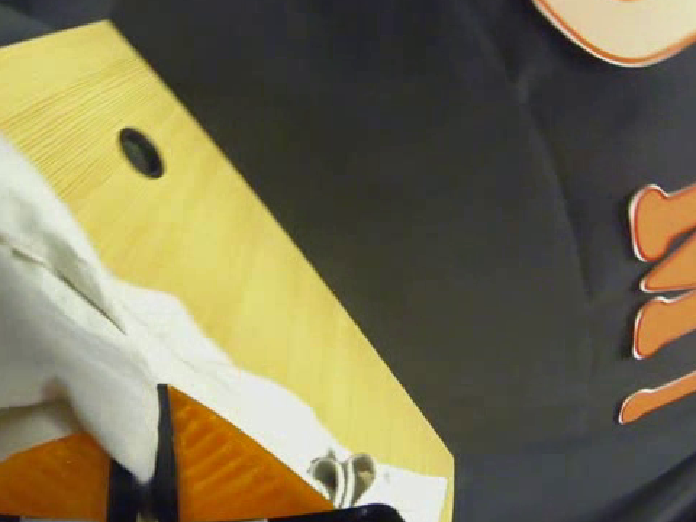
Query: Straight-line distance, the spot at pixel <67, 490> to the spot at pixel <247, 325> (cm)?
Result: About 33.7 cm, straight-line.
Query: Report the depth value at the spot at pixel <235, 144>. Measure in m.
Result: Somewhere near 0.515 m.
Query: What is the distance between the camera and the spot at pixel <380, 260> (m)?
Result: Roughly 0.613 m.
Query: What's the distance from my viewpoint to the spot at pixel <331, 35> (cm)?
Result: I'd say 41.0 cm.
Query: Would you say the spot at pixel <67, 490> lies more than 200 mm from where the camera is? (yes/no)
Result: No.
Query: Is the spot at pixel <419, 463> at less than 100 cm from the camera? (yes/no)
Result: Yes.
